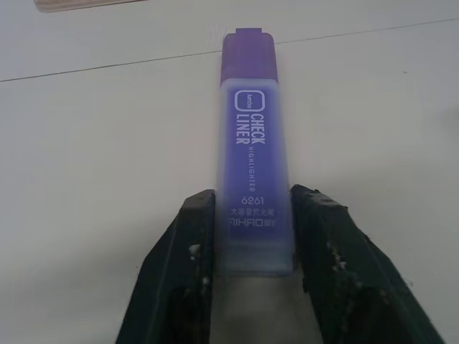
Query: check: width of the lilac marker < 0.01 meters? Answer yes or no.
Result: No.
